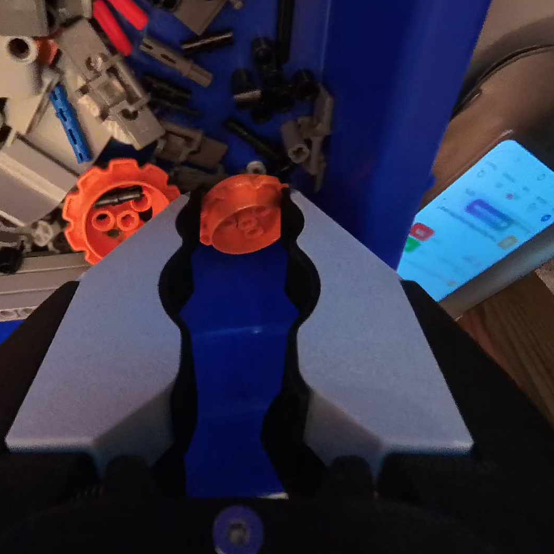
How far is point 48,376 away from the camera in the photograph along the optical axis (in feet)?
0.234

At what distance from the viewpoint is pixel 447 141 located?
0.155m

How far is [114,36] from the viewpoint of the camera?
11.0 centimetres

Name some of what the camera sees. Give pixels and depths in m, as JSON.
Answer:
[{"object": "blue bin", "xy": [381, 8], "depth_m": 0.097}, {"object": "small orange gear", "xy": [242, 218], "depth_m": 0.141}]

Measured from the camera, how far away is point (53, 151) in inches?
4.95

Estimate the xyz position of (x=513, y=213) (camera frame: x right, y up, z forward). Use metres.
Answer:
(0.098, 0.028, 0.184)

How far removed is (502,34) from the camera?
5.62 inches

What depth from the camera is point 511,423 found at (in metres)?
0.071

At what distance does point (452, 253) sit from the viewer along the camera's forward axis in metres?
0.199

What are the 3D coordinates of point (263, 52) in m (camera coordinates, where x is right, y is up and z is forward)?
(-0.005, 0.070, 0.125)

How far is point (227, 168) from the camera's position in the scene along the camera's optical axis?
157 mm
